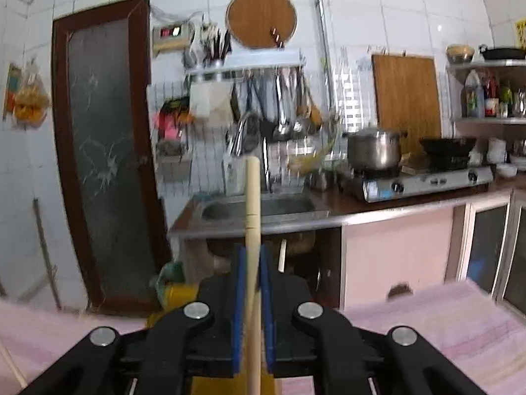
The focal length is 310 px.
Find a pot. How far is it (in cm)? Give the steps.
Position in the image: (374, 148)
Edges: (376, 127), (376, 170)
Size in pixels = 170 - 127 = 43 px
Physical size ≈ 17.3 cm
Distance from the camera = focal length · physical size / size in pixels = 310 · 17.3 / 43 = 124.7 cm
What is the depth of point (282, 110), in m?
1.451
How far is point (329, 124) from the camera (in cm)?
150.7
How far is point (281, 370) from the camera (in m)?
0.061
